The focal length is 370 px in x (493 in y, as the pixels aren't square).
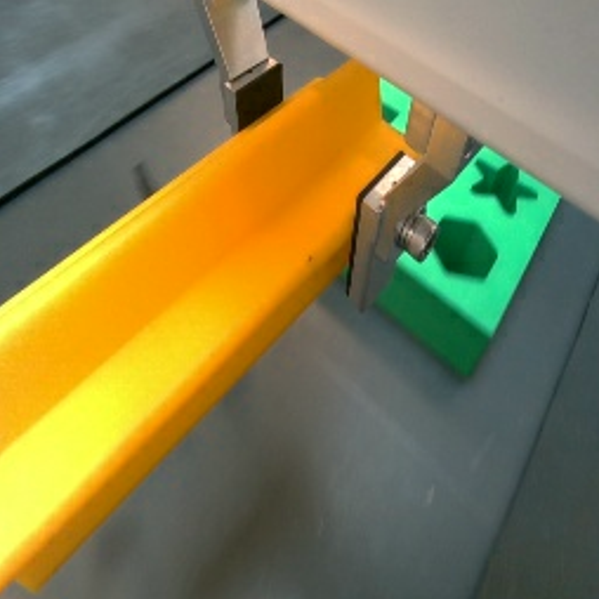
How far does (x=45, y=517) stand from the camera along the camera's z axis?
95 mm

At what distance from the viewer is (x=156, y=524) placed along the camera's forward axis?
9.61 inches

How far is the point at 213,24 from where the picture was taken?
13.8 cm

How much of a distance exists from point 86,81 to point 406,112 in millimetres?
370

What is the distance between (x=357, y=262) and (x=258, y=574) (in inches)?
6.94

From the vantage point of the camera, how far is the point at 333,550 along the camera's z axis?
23.7cm

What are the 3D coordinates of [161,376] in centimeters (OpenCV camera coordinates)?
(-4.3, 1.8, 11.2)

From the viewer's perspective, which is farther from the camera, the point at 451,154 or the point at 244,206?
the point at 244,206

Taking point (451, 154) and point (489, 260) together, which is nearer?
point (451, 154)

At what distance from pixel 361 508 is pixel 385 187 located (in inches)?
7.39

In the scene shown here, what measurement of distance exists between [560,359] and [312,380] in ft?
0.665

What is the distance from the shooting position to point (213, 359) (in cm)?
11.7

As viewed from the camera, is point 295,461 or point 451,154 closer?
point 451,154

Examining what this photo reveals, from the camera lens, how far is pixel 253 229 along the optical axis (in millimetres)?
137

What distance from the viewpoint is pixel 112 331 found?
113 mm

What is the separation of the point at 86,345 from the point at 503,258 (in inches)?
11.25

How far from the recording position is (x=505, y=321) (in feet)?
1.044

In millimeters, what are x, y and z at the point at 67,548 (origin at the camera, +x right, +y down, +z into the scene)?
(-67, 54, 104)

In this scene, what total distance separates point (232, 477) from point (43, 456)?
17.1 cm

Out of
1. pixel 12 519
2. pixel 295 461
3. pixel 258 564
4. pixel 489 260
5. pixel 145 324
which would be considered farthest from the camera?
pixel 489 260

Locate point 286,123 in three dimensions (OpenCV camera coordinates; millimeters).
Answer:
(-5, -51, 141)

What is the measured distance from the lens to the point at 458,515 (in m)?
0.247

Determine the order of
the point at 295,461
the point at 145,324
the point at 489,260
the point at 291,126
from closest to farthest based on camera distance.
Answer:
the point at 145,324, the point at 291,126, the point at 295,461, the point at 489,260
